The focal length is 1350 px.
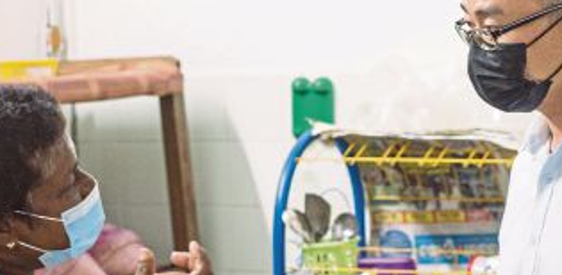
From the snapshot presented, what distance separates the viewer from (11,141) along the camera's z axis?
68.6 inches

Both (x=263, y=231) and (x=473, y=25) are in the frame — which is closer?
(x=473, y=25)

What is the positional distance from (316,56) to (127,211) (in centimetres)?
77

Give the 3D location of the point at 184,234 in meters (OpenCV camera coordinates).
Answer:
(-0.26, 0.26, 3.62)

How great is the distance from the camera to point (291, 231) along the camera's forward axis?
135 inches

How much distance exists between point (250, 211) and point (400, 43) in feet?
2.10

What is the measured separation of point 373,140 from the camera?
313 centimetres

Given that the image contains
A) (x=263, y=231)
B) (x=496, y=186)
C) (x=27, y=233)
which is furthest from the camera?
(x=263, y=231)

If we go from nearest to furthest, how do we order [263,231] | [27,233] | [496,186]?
[27,233] → [496,186] → [263,231]

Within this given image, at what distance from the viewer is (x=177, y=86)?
3.60m

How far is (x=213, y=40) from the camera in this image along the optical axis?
12.3 feet

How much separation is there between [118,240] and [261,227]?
40cm

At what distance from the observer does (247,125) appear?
3.70 metres

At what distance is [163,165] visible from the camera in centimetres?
387

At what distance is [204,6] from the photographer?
3.74 meters

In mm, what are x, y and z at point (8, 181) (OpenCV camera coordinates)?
(-351, 56, 1744)

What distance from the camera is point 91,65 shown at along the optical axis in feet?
12.3

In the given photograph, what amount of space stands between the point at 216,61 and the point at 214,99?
103 mm

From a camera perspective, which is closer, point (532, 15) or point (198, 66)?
point (532, 15)

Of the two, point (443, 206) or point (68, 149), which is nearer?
point (68, 149)

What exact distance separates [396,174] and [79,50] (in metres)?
1.15

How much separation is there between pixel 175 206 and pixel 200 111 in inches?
11.7

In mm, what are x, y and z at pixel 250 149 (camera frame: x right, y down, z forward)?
(-83, 32, 3703)
